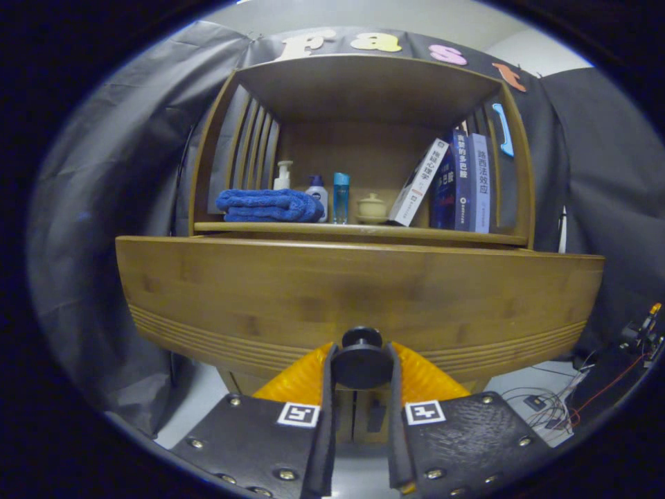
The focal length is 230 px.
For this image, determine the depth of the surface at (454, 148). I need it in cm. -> Relative to the camera, the surface at (454, 148) sits at a depth of 40.3cm.
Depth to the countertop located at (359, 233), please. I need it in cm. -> The depth of the countertop located at (359, 233) is 29.3cm.
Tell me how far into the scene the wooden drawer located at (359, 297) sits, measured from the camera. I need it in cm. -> From the lens, the wooden drawer located at (359, 297) is about 15.5cm away.
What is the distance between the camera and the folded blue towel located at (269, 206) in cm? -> In camera coordinates, the folded blue towel located at (269, 206) has a depth of 36.2cm.
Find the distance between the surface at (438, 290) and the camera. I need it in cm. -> The surface at (438, 290) has a depth from the camera of 14.8cm.
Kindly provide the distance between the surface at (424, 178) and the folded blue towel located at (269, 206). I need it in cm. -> As the crow flies, the surface at (424, 178) to the folded blue towel located at (269, 206) is 32.8cm.
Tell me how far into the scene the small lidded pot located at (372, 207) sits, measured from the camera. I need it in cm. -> From the lens, the small lidded pot located at (372, 207) is about 52.4cm away.
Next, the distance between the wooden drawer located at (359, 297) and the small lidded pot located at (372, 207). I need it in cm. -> Taking depth into account, the wooden drawer located at (359, 297) and the small lidded pot located at (372, 207) are 40.6cm apart.
